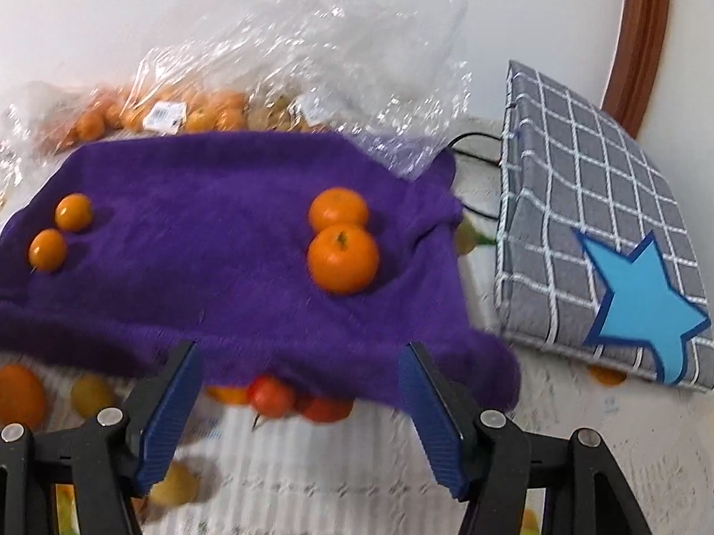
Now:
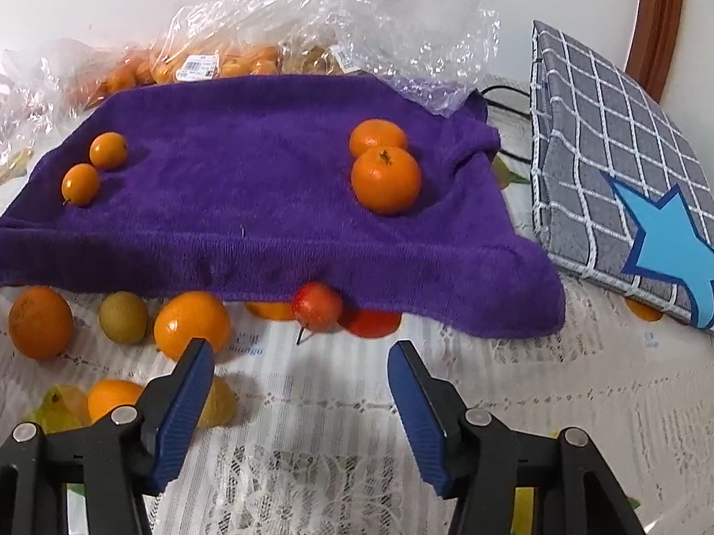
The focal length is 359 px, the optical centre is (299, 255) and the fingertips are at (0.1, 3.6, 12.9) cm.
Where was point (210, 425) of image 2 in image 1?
[175, 503]
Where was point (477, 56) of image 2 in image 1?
[446, 112]
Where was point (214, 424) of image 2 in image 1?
[179, 503]
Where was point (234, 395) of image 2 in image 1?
[195, 476]
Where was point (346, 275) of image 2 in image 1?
[299, 368]
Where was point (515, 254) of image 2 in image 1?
[467, 348]
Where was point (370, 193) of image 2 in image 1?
[327, 276]
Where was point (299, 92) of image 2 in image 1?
[262, 149]
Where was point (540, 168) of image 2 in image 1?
[506, 231]
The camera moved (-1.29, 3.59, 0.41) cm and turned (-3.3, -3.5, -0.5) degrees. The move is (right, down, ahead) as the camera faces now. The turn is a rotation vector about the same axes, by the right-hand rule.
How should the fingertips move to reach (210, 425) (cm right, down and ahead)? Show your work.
Same point in image 1: (175, 503)
Lens distortion: too large to triangulate
Depth by eye ≈ 13.5 cm
Right of the camera ≈ -3.8 cm
Down from the camera ≈ 7.1 cm
From the fingertips = (right, down, depth) - fingertips = (-3.8, 7.1, 13.5) - (0.1, 3.6, 12.9) = (-3.9, 3.5, 0.6) cm
Is that point where the fingertips would close? no
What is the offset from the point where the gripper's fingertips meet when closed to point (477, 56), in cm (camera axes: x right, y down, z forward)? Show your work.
Same point in image 1: (446, 112)
Lens distortion: too large to triangulate
Depth by eye ≈ 23.0 cm
Right of the camera ≈ 14.4 cm
Down from the camera ≈ -16.0 cm
From the fingertips = (right, down, depth) - fingertips = (14.4, -16.0, 23.0) - (0.1, 3.6, 12.9) = (14.3, -19.6, 10.1) cm
Is that point where the fingertips would close? no
